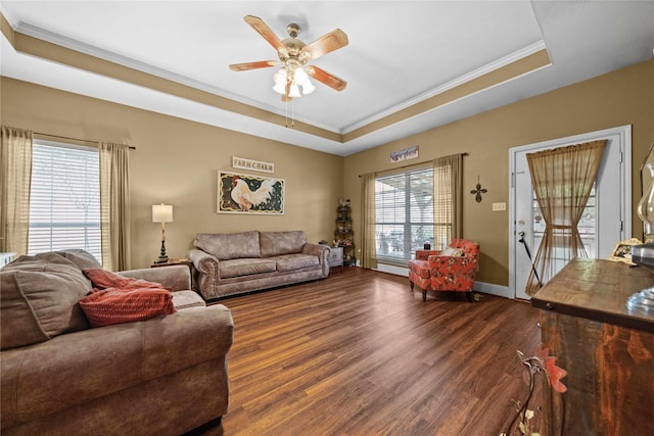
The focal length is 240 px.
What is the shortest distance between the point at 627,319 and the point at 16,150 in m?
4.96

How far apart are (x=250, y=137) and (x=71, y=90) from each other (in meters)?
2.37

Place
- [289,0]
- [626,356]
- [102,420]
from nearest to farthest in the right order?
[626,356]
[102,420]
[289,0]

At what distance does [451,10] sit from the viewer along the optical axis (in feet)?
7.14

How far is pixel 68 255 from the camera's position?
5.47ft

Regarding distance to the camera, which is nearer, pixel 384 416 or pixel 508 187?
pixel 384 416

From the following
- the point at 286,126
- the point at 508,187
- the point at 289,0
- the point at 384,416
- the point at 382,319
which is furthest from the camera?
the point at 286,126

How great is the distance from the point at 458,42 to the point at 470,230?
2.57 meters

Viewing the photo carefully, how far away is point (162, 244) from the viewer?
3.54 meters

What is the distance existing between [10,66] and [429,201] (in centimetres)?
574

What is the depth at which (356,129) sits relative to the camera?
4770 millimetres

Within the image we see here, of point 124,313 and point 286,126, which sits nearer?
point 124,313

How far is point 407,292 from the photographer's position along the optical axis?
11.9 feet

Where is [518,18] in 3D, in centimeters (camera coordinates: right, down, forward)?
(180, -188, 225)

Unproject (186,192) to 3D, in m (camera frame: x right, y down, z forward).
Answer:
(-2.31, -0.42, 3.94)

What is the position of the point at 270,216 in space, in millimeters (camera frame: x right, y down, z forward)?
(-1145, -21, 4828)

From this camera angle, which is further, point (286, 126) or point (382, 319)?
point (286, 126)

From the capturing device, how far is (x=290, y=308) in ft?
9.80

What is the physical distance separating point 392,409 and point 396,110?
400cm

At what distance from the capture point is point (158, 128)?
368cm

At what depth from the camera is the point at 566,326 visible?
2.44 ft

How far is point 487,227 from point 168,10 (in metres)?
4.60

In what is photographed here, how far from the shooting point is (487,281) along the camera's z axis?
3562 millimetres
